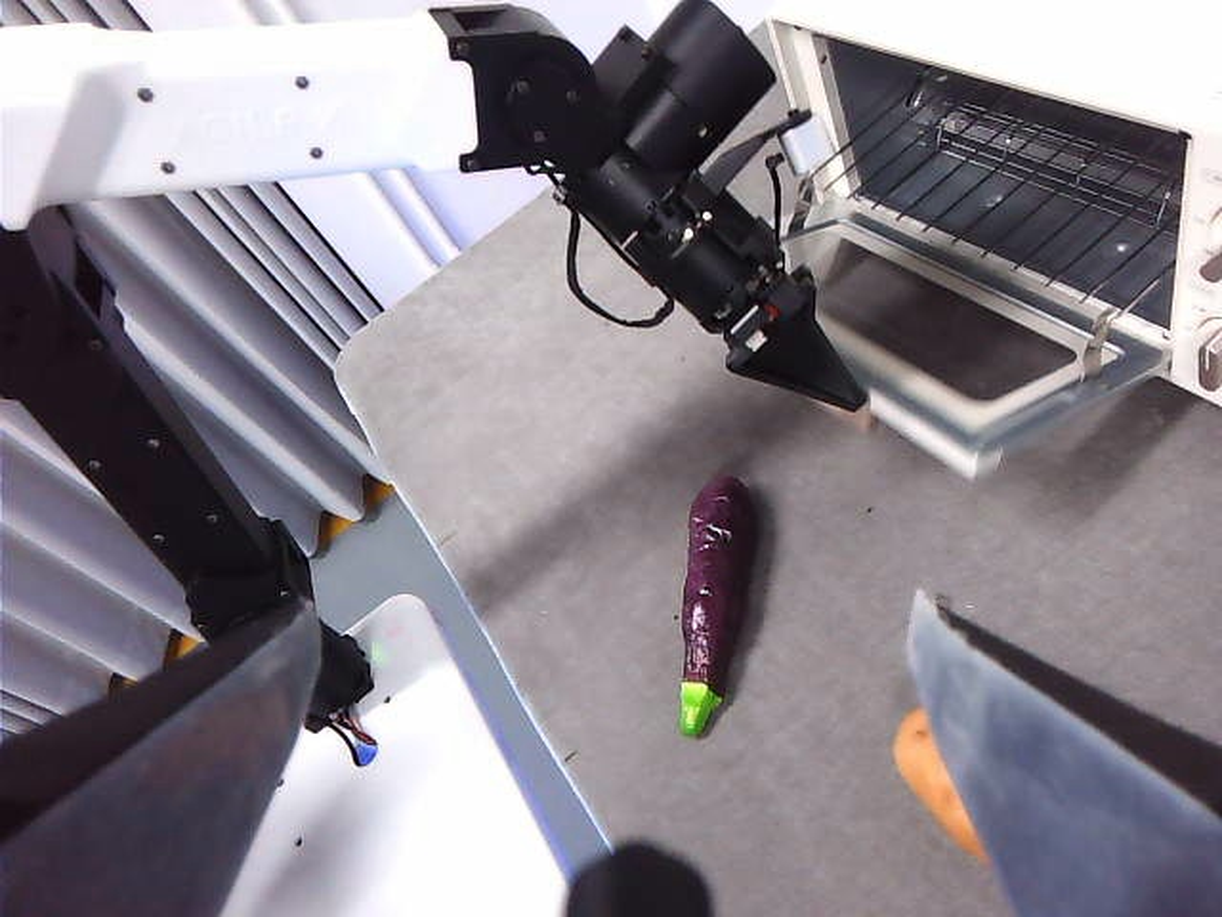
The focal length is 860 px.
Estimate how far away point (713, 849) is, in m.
0.47
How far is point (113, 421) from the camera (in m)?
0.44
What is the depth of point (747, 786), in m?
0.48
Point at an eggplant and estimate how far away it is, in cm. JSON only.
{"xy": [711, 598], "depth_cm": 52.7}
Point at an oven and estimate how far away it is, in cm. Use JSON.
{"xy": [1032, 191], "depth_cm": 61.8}
